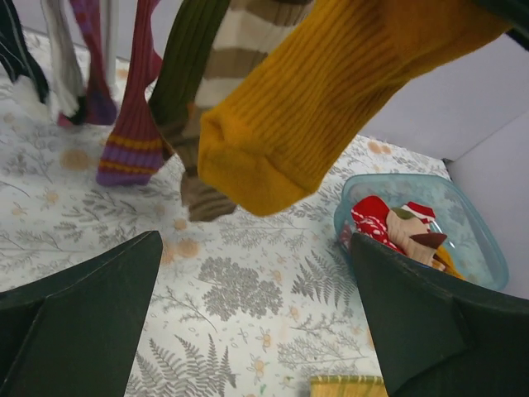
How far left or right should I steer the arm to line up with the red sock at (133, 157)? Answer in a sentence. The TCP must translate sideways to align with the red sock at (133, 157), by 0.153 metres to the left.
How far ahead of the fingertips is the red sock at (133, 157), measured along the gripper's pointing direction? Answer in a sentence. Moving straight along its axis, the tool tip reaches the level of the red sock at (133, 157) after 0.213 metres.
